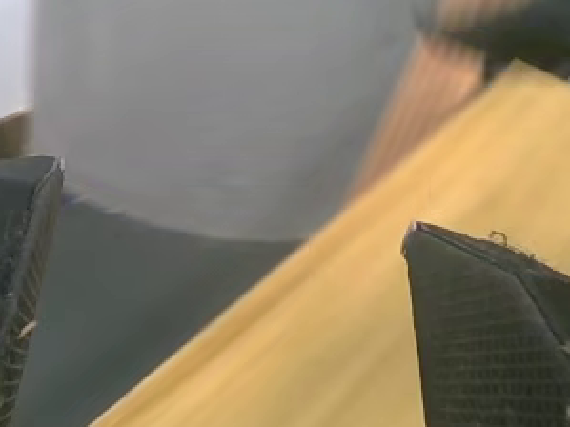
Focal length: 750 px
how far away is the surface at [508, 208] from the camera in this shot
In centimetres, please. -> 39.0
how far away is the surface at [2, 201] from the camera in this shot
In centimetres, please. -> 7.8
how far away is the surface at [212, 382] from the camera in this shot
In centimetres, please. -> 31.1
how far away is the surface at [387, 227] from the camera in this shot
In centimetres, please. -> 38.0
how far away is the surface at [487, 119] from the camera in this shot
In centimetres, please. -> 43.5
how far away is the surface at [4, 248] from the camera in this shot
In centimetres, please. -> 7.1
